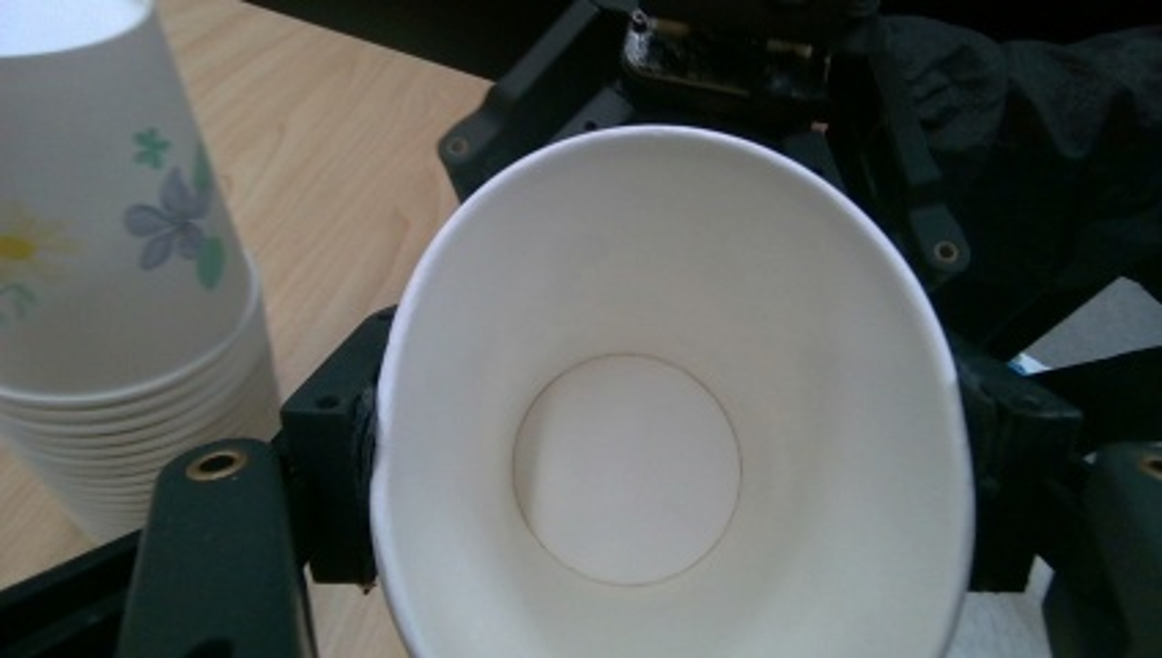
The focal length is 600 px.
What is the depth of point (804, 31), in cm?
13.8
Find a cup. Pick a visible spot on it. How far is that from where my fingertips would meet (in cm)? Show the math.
Where the fingertips would meet: at (634, 339), depth ~ 11.2 cm
Cup: at (659, 412), depth ~ 13.1 cm
Forward = object depth - fingertip depth = 13.1 - 11.2 = 1.9 cm
Right of the fingertips ~ 0.7 cm
Down from the fingertips ~ 1.6 cm
Straight-line distance = sqrt(forward**2 + right**2 + down**2) = sqrt(1.9**2 + 0.7**2 + 1.6**2) = 2.6 cm
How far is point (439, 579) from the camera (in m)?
0.076
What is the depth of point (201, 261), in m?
0.145
